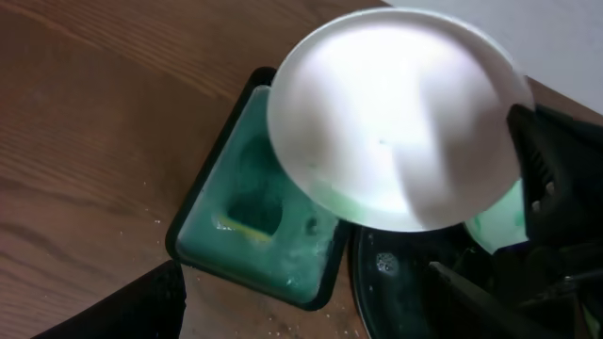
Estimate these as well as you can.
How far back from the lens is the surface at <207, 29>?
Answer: roughly 44.9 cm
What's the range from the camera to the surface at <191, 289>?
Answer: roughly 33.4 cm
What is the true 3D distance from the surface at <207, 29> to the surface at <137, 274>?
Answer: roughly 34.4 cm
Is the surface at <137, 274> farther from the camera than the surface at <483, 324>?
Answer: yes
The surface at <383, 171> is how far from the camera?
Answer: roughly 24.7 cm
